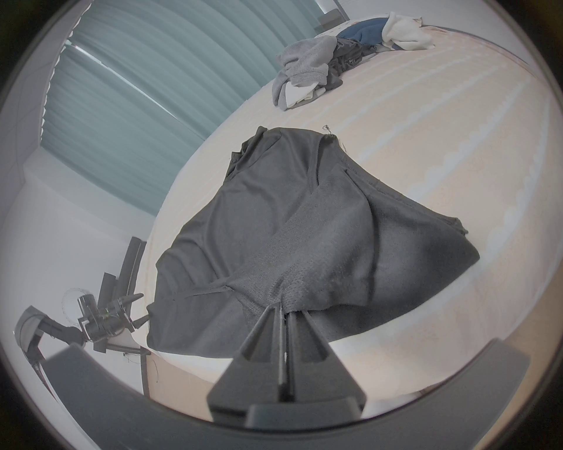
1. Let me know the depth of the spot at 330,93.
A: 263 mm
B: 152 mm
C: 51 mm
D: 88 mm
A
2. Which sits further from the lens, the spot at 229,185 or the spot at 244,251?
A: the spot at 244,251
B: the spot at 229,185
B
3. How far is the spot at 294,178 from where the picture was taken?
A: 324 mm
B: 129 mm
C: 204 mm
C
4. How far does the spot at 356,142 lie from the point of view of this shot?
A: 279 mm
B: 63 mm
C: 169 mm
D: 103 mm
C
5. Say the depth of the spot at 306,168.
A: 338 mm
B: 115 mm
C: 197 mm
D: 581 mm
C
